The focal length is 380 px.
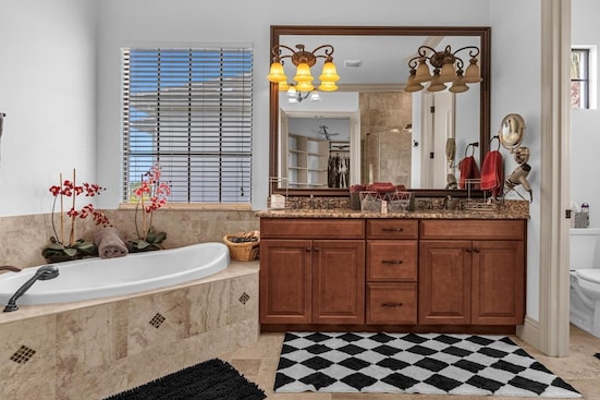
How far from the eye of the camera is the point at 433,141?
3070mm

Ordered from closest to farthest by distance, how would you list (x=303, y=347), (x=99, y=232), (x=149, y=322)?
(x=149, y=322) < (x=303, y=347) < (x=99, y=232)

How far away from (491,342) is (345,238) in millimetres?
1225

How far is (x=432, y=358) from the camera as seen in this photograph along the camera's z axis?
2.32 meters

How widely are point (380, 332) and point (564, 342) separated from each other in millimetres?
1159

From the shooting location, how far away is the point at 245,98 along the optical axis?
3165 millimetres

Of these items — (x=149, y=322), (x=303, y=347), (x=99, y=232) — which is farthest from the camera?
(x=99, y=232)

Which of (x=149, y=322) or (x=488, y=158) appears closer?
(x=149, y=322)

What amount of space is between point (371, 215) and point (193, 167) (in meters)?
1.57

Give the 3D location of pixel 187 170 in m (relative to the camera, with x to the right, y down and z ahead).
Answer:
(-0.94, -0.25, 3.22)

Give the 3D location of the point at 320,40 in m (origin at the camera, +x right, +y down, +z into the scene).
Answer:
(0.17, -1.32, 3.10)

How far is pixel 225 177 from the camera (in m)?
3.21

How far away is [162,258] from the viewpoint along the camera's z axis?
9.69ft

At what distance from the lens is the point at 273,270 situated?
2.67 metres

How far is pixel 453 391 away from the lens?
6.39ft

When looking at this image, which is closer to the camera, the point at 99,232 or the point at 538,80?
the point at 538,80

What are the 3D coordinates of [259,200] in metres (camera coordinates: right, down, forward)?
(-0.34, 0.00, 3.19)

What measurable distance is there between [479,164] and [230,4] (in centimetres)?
246

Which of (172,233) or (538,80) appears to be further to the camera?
(172,233)

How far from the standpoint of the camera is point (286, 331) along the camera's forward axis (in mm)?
2743

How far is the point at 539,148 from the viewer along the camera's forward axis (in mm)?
2396

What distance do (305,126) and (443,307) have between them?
1.73 m

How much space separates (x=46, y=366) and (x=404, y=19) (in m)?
3.31
